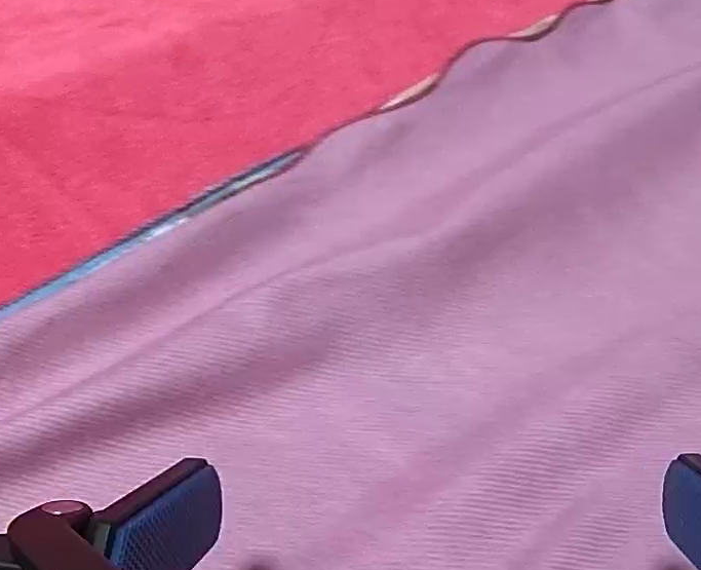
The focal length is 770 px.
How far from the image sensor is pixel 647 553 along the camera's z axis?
174mm

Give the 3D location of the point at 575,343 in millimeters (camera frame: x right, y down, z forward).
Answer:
(71, 19, 235)

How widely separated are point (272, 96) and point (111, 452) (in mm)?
165

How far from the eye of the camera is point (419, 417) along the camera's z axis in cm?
21.6

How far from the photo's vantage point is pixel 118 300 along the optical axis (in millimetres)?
246

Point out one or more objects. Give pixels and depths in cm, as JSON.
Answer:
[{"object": "pink-lilac cotton quilt", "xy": [467, 251], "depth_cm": 26.1}]

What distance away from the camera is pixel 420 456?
20.6 centimetres

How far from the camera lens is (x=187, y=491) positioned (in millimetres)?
127

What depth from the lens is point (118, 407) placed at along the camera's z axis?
0.700ft

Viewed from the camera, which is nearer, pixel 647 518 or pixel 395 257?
pixel 647 518

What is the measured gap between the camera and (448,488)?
196mm

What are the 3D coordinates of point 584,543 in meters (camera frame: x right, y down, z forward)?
(0.057, 0.065, 0.178)

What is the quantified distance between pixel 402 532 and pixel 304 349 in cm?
7.0

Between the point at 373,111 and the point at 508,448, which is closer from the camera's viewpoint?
the point at 508,448

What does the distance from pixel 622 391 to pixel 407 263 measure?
3.24 inches

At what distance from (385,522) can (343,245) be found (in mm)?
107

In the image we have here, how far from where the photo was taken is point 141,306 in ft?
0.805

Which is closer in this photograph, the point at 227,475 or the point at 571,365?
the point at 227,475
